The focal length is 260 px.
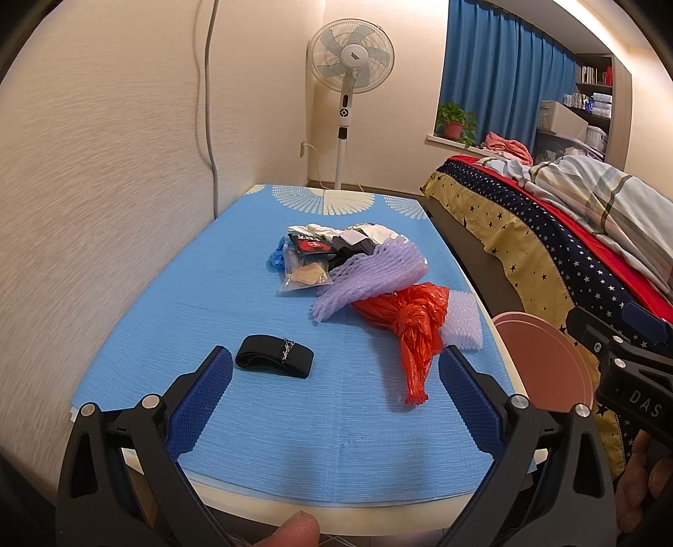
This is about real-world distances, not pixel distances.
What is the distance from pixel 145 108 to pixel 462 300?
47.5 cm

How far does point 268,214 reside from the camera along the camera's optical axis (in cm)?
52.0

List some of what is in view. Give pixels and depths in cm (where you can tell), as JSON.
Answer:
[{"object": "clear packet", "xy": [303, 271]}, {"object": "red plastic bag", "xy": [410, 333], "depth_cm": 23.2}, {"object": "blue-covered table", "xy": [168, 311], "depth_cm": 26.6}, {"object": "standing fan", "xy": [348, 83], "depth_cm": 107.9}, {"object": "pink bin", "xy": [543, 362], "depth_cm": 37.1}, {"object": "black band", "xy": [273, 356]}]

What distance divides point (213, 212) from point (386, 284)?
1.264 feet

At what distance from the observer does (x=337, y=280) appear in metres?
0.323

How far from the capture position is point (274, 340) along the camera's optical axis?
0.778 feet

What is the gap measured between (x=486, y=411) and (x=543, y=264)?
0.553 metres

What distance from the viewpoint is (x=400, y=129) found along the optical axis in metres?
1.418

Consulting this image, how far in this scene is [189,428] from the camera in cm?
6.5

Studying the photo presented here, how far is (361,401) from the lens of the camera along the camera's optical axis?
8.42 inches

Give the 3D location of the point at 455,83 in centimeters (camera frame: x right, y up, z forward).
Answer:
(102.4, 166.0, 161.1)

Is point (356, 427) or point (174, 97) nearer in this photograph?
point (356, 427)

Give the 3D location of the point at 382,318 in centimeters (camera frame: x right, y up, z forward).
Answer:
(5.0, -4.7, 27.7)

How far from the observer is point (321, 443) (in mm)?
178

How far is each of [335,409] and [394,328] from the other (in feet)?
0.353

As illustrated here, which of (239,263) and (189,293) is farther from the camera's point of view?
(239,263)

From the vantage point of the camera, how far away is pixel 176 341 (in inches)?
9.28

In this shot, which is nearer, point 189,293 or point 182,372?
point 182,372
